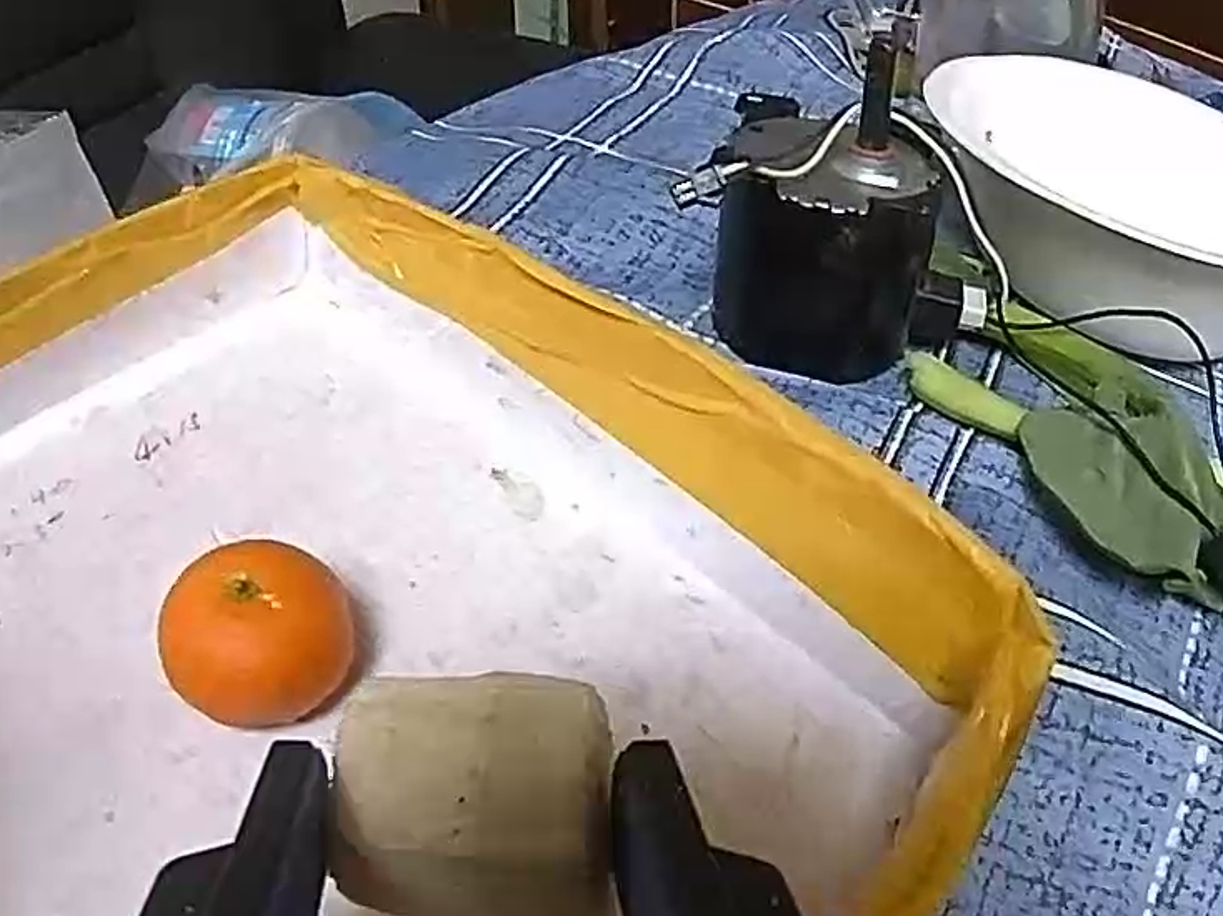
**Question:** Range to the tray near (x=643, y=377)?
**Answer:** It's roughly 20.9cm from the lens.

**Question:** How wide does the orange near (x=255, y=627) measure?
**Answer:** Maybe 3.8cm.

**Question:** What distance separates the orange near (x=255, y=627) from the tan chunk near (x=472, y=801)?
**Answer:** My estimate is 7.7cm.

**Question:** I want to know how far the orange near (x=255, y=627) is from the camera.
**Answer:** About 17.4cm from the camera.

**Question:** Distance of the tan chunk near (x=472, y=801) from the lens?
**Answer:** Around 10.8cm.

